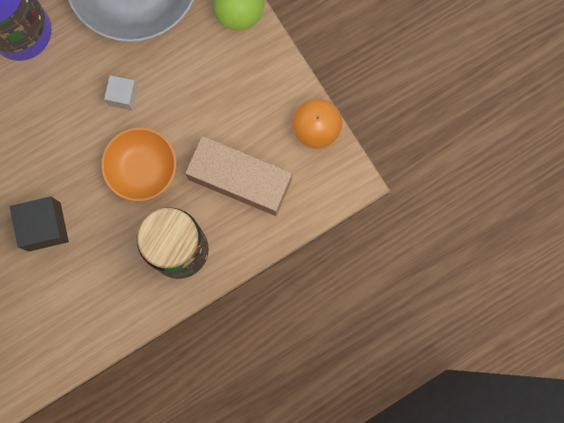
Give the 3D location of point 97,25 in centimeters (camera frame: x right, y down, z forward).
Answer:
(-25.4, -25.5, 137.8)

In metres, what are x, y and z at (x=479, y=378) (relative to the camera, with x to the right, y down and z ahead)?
(0.304, 0.257, 1.540)

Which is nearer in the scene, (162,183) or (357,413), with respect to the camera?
(162,183)

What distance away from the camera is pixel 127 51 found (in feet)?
4.597

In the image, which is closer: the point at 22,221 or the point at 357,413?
the point at 22,221

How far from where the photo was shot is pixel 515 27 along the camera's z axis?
2040mm

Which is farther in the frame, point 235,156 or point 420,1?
point 420,1

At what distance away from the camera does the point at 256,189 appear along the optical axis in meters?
1.320

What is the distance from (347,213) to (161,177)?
10.17 inches

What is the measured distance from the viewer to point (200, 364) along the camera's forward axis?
1.946m

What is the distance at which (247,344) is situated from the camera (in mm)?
1952

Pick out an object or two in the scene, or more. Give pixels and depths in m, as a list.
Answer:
- box (239,175): 1.323 m
- bowl (138,164): 1.374 m

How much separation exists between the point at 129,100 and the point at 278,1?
2.537ft

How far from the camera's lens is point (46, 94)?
54.83 inches

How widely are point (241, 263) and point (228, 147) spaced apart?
0.158 m

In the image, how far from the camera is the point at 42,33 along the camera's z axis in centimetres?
136.8

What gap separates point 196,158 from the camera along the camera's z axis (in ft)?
4.351

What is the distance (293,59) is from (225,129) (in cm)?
13.7
